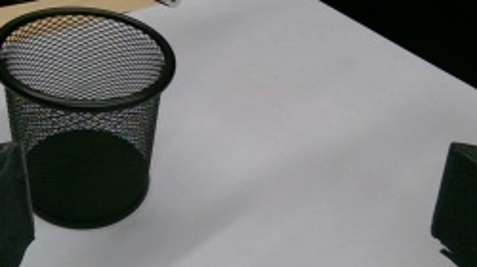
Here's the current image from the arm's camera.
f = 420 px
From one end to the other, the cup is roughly 12.6 centimetres.
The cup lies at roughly 24.3 centimetres from the camera.
